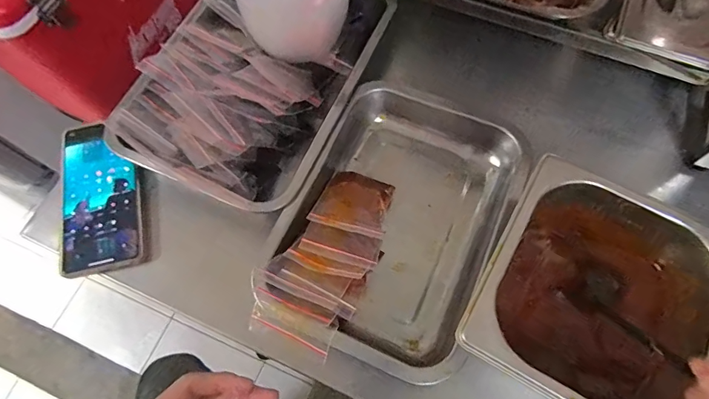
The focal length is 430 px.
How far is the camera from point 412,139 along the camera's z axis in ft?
1.517

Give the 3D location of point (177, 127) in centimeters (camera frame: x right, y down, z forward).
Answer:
(-16.2, -6.6, 39.2)

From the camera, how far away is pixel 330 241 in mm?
398

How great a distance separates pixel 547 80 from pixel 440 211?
29.0cm

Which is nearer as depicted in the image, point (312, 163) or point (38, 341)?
point (312, 163)

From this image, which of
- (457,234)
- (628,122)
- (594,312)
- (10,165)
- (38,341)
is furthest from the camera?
(10,165)

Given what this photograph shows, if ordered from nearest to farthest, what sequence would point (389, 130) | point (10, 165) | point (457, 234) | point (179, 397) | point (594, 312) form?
point (179, 397), point (594, 312), point (457, 234), point (389, 130), point (10, 165)

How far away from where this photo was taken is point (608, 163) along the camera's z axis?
21.80 inches

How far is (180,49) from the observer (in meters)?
0.445

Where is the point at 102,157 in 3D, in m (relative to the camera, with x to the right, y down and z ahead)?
(-0.265, -0.044, 0.452)

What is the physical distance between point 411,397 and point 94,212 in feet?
1.319

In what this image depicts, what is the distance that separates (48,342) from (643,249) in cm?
133.7

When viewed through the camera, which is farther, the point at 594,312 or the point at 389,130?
the point at 389,130

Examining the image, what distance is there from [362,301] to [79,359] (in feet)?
3.557

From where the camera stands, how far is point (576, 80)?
564 millimetres

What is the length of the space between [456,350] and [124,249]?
31.9 centimetres

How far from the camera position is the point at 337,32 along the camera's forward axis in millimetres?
469

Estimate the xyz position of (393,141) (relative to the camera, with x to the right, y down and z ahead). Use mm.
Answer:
(43, -62, 461)

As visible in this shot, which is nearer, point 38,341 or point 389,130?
point 389,130

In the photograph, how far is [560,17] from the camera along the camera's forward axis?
0.436 meters

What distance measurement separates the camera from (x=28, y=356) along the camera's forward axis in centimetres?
116.2

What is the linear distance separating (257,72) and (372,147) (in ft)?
0.456

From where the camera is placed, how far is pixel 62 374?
44.99 inches
